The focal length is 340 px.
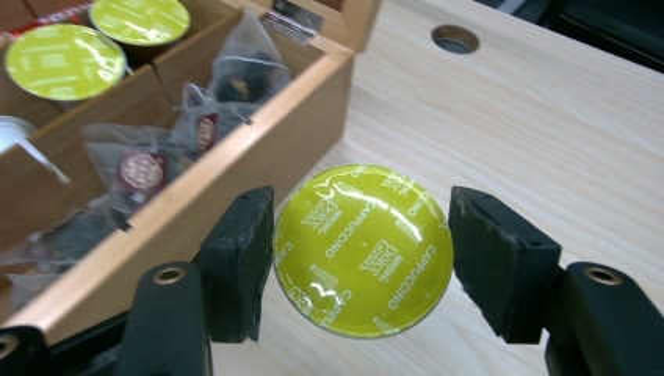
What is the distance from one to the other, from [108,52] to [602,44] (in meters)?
1.021

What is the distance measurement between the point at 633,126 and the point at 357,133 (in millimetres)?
242

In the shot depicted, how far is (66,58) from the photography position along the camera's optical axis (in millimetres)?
185

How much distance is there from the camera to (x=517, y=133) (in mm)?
277

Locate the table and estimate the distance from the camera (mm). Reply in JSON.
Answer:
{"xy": [547, 133], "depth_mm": 279}

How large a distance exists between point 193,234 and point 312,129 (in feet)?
0.305

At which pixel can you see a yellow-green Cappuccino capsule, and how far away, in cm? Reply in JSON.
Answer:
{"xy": [362, 249], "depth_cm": 9.0}

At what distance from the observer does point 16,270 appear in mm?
168

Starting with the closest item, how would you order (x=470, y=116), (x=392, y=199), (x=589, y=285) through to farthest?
(x=589, y=285)
(x=392, y=199)
(x=470, y=116)

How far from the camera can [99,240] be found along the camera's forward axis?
0.552 ft

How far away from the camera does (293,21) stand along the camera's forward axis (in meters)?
0.212

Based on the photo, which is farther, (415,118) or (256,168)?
(415,118)

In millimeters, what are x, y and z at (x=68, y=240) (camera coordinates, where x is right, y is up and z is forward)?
(-130, -26, 167)

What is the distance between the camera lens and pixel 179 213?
0.139 m

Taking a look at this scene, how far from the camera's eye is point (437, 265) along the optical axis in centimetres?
9.0

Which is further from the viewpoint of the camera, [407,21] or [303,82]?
[407,21]

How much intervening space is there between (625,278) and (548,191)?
21.2 centimetres

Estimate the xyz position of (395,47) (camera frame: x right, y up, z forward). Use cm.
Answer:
(6.2, 13.5, 32.8)

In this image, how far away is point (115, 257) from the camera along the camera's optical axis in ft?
0.409
